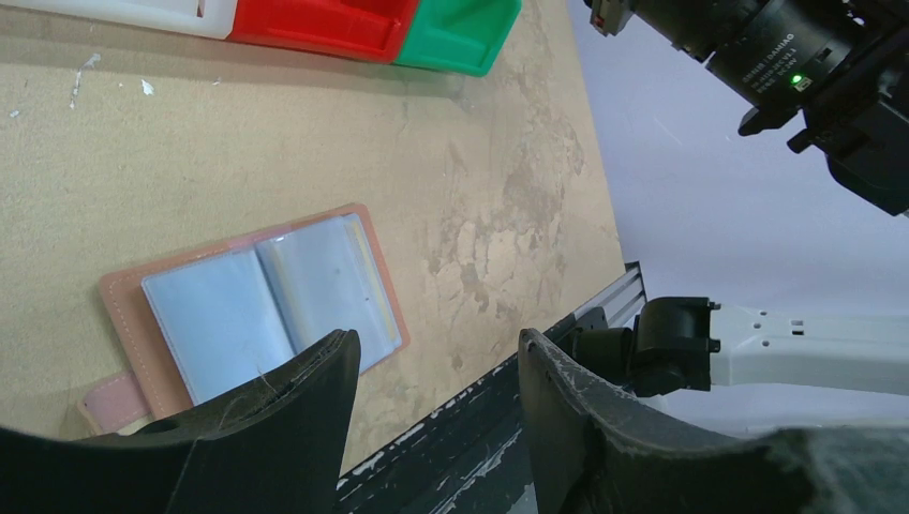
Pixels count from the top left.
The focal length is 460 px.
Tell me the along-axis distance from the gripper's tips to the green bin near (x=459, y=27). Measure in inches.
11.9 in
